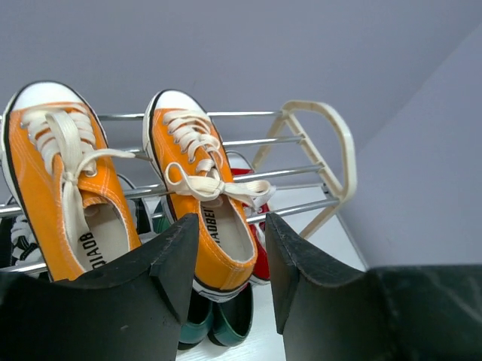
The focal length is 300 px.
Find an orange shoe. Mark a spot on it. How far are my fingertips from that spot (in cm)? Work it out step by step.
Where the fingertips would meet: at (231, 216), depth: about 14.9 cm
Orange shoe: at (57, 165), depth: about 20.8 cm
Forward = object depth - fingertip depth = 20.8 - 14.9 = 5.9 cm
Right of the fingertips: about -12.6 cm
Down from the fingertips: about -3.0 cm
Straight-line distance = sqrt(forward^2 + right^2 + down^2) = sqrt(5.9^2 + (-12.6)^2 + (-3.0)^2) = 14.2 cm
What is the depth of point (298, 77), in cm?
54.3
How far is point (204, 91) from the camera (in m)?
0.499
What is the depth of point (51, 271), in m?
0.200
